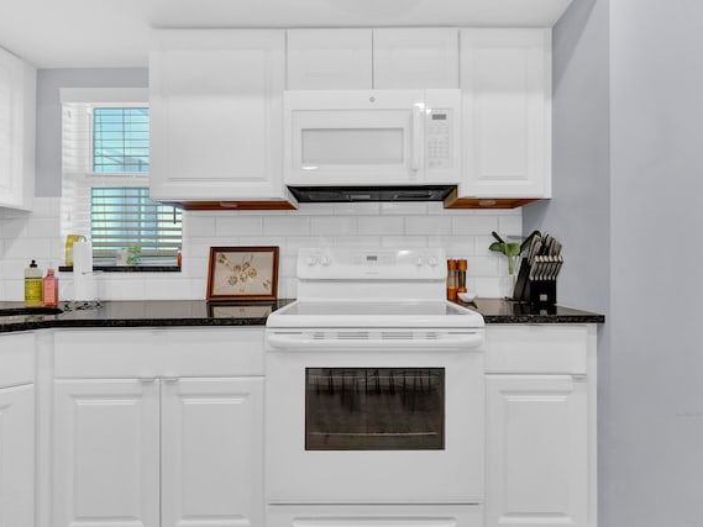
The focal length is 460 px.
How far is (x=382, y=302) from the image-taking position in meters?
2.17

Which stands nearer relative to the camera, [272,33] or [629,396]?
[629,396]

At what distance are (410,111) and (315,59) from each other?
48 cm

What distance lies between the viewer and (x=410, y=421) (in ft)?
5.47

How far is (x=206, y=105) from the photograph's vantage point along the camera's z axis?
79.5 inches

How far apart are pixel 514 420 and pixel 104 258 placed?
2.16m

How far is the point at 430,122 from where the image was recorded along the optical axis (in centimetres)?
193

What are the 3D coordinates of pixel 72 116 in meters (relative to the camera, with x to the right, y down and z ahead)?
(-1.46, -0.77, 2.46)

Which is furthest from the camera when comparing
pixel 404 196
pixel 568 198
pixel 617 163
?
pixel 404 196

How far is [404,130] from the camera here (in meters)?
1.94

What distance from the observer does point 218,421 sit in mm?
1718

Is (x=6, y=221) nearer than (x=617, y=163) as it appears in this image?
No

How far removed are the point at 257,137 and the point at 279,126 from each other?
0.11m

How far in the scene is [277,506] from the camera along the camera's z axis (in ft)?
5.51

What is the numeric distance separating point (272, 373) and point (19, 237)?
5.54 feet

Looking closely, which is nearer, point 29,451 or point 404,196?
point 29,451

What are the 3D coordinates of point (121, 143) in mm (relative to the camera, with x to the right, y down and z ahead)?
(-1216, -636, 2480)

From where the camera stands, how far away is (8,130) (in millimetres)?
2236

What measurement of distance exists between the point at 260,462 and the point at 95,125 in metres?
1.94

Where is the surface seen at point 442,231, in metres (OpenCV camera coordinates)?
(0.47, -0.16, 2.33)

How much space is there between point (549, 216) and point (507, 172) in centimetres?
28

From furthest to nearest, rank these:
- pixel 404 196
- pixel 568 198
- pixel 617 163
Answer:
1. pixel 404 196
2. pixel 568 198
3. pixel 617 163

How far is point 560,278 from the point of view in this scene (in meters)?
1.95
